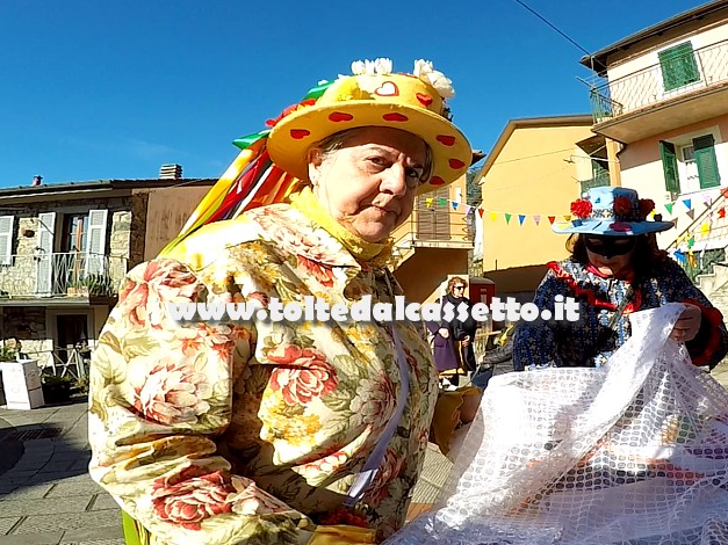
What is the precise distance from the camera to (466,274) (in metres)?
17.0

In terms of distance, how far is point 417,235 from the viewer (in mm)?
16218

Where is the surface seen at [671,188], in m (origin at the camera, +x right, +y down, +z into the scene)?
(8.67, -2.38, 16.13)

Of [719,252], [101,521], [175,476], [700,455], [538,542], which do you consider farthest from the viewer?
[719,252]

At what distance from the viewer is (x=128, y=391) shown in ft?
2.88

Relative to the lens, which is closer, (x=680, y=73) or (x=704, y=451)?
(x=704, y=451)

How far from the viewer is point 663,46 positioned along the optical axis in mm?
16424

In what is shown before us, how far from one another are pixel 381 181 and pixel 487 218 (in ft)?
70.5

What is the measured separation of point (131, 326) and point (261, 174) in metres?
0.68

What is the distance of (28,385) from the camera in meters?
9.32

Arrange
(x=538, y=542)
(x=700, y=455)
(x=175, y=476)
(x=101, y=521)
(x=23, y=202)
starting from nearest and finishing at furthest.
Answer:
(x=175, y=476), (x=538, y=542), (x=700, y=455), (x=101, y=521), (x=23, y=202)

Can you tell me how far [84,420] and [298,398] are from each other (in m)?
8.13

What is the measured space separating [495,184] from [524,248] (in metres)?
2.79

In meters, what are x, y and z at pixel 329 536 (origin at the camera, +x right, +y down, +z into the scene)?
(-0.06, 0.43, 0.89)

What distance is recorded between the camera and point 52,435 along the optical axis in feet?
22.8

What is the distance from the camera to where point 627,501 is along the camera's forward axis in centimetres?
142

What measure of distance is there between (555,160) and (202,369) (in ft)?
72.1

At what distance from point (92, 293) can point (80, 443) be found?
977 cm

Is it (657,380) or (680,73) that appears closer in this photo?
(657,380)

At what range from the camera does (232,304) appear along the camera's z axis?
98 cm

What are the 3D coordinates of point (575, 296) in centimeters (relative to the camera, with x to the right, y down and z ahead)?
(90, 10, 243)

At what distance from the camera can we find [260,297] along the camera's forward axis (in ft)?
3.32

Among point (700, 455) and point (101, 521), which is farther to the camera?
point (101, 521)
